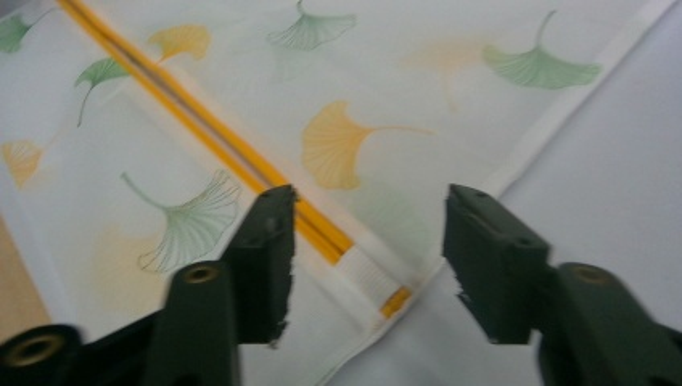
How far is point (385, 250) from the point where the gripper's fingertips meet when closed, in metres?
0.032

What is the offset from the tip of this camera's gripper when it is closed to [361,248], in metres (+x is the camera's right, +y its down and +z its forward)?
(-0.001, 0.016, 0.027)

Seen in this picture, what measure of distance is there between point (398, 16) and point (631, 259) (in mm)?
177

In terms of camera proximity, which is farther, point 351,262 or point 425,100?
point 425,100

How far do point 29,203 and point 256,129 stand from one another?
0.398ft

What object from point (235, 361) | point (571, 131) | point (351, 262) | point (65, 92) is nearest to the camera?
point (235, 361)

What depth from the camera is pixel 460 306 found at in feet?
0.407

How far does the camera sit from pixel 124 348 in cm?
6.3

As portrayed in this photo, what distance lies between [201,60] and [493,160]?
0.181 m

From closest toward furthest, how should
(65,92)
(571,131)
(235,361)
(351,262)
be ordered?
(235,361), (351,262), (571,131), (65,92)

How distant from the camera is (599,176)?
0.146 meters

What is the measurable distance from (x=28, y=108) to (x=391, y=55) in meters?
0.231

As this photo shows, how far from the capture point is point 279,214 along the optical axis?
0.283ft

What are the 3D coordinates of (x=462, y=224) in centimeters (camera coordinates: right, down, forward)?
(3.0, 0.8, 8.5)

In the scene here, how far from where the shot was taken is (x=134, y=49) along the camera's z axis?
238 millimetres

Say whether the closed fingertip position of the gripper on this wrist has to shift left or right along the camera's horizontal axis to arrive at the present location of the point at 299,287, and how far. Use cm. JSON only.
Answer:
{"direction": "left", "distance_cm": 2.4}

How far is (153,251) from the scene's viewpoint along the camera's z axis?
0.151 meters

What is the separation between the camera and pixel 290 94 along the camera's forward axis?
193mm

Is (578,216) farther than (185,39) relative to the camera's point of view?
No

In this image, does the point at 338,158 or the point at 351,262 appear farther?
the point at 338,158

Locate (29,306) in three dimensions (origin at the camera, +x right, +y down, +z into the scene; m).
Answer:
(-0.133, 0.049, 0.149)

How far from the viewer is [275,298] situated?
0.078 meters

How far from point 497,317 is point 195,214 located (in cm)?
13.2

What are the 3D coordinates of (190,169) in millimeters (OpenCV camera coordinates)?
(-74, -11, 173)

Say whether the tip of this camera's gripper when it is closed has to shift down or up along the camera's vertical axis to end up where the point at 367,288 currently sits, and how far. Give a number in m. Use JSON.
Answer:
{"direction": "down", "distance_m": 0.029}

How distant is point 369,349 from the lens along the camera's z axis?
0.119m

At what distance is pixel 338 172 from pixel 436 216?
4.8cm
